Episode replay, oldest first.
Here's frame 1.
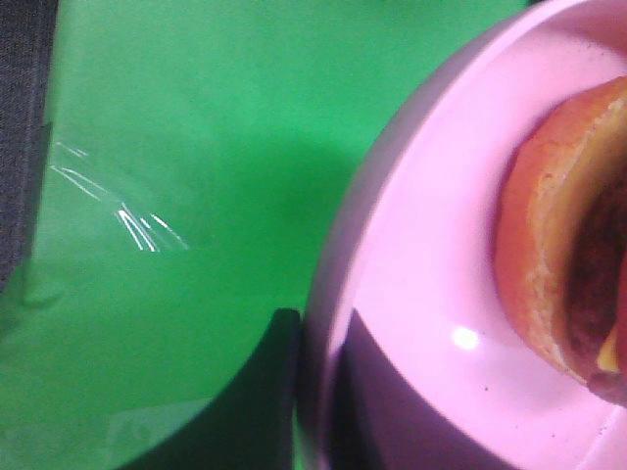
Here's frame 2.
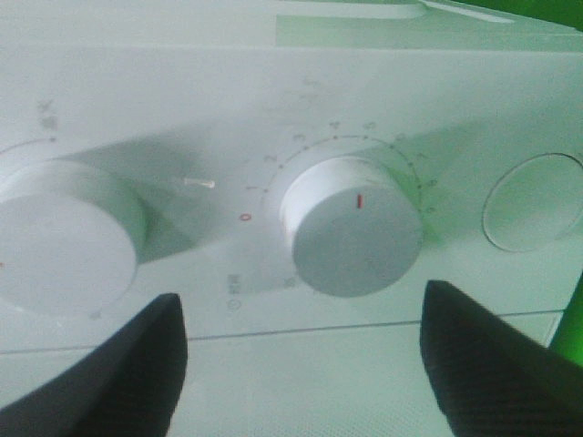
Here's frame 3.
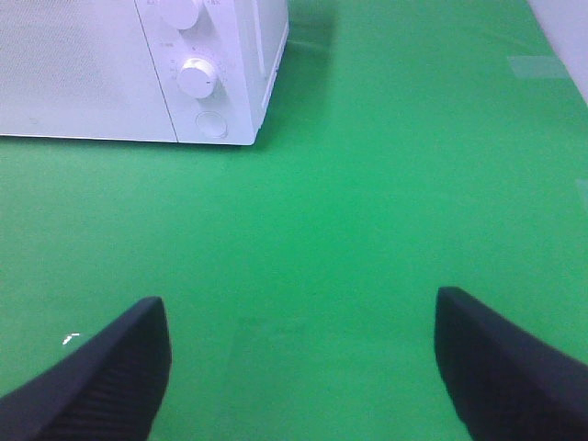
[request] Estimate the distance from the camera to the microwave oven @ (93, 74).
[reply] 488 millimeters.
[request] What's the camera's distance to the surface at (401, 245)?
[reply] 455 millimeters.
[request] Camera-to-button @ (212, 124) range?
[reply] 511 millimeters.
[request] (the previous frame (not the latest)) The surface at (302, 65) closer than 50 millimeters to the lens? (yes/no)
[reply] No.
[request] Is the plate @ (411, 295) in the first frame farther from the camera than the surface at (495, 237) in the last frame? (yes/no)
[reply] No.
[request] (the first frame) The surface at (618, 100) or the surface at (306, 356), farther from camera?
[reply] The surface at (618, 100).
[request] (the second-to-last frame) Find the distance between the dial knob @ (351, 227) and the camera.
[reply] 119 millimeters.
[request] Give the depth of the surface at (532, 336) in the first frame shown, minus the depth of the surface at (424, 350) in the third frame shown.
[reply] -240 millimeters.
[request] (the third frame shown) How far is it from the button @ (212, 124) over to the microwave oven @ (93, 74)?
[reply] 132 millimeters.
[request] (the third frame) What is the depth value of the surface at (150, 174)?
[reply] 523 millimeters.
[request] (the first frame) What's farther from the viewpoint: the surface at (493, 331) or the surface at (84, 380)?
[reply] The surface at (84, 380).
